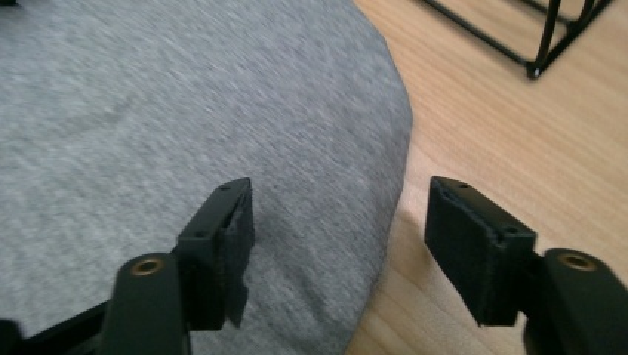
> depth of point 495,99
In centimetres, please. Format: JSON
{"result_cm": 12.8}
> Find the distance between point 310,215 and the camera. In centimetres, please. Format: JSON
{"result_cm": 9.3}
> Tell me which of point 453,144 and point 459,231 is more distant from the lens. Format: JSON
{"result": "point 453,144"}
